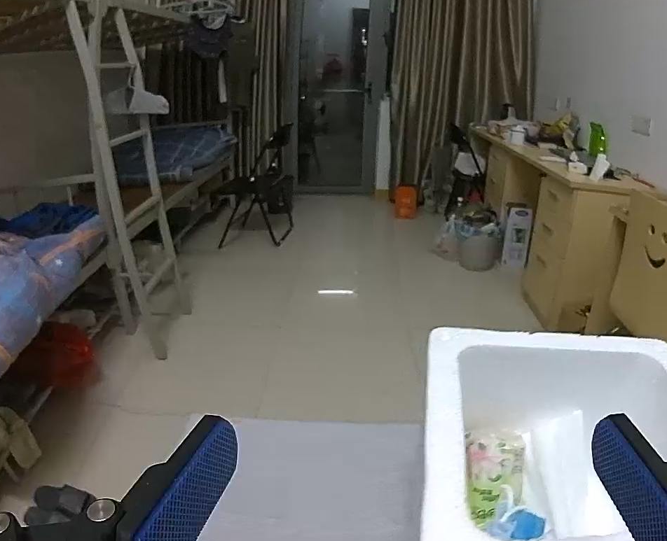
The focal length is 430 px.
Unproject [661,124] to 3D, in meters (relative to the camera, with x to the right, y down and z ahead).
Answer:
(1.490, -0.724, 1.508)

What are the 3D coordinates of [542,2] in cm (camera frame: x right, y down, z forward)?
(158.2, -224.9, 272.9)

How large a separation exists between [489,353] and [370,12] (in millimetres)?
3662

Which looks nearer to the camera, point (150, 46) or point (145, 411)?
point (145, 411)

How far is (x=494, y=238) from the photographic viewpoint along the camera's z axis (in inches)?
90.71

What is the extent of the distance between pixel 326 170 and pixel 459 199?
1.42 meters

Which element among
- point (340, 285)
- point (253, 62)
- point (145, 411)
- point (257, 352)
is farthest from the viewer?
point (253, 62)

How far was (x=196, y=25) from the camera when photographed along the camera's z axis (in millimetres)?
2237

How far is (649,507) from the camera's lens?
2.43 inches

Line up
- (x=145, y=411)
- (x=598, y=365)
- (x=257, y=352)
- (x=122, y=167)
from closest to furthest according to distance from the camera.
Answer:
(x=598, y=365) < (x=145, y=411) < (x=257, y=352) < (x=122, y=167)

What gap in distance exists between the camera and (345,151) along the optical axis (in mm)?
3687

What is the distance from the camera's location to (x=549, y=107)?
110.37 inches

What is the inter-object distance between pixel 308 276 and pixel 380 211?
125.7 cm

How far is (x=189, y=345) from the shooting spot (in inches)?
70.31

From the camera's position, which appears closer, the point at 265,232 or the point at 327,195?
the point at 265,232

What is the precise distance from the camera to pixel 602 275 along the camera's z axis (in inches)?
49.05

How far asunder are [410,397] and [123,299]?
1.30 m

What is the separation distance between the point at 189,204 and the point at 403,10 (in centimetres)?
222.0

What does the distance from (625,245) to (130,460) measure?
1687 mm

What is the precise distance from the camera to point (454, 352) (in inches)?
9.67

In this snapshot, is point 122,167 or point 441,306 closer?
point 441,306

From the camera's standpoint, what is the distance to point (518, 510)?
0.20m

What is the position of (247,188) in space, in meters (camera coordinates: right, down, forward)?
(-0.591, -0.551, 2.858)
